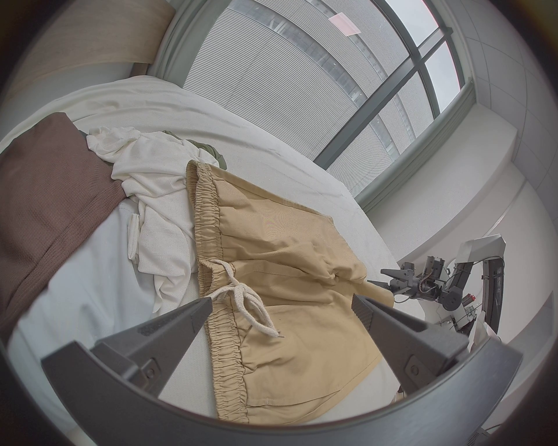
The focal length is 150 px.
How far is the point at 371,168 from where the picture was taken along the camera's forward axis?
1529 mm

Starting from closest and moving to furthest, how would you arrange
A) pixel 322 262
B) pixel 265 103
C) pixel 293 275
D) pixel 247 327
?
pixel 247 327 < pixel 293 275 < pixel 322 262 < pixel 265 103

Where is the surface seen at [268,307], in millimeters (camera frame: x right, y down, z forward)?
(-15, 112, 184)

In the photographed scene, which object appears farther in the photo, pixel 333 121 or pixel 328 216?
pixel 333 121

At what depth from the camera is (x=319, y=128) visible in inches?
47.53

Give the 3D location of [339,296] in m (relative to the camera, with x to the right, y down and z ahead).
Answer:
(0.123, 0.149, 0.273)

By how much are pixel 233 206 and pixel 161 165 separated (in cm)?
11.8

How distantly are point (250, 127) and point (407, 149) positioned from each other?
172.5 cm

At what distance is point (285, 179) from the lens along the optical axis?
1.726 ft

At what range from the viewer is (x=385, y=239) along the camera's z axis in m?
1.659

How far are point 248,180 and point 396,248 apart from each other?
1.960m

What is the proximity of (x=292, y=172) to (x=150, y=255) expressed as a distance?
591 millimetres

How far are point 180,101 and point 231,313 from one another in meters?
0.786

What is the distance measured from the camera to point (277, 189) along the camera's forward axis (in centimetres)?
43.7

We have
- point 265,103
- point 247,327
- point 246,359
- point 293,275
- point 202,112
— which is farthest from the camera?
point 265,103

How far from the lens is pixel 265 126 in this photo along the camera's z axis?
3.559 feet

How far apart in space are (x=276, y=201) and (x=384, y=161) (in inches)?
71.65

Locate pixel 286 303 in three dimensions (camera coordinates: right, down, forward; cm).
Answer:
(1.1, 11.8, 20.4)

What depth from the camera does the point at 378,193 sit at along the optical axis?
165.2 centimetres

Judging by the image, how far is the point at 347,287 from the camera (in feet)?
1.021

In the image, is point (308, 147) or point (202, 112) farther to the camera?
point (308, 147)

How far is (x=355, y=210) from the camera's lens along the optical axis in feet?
3.261
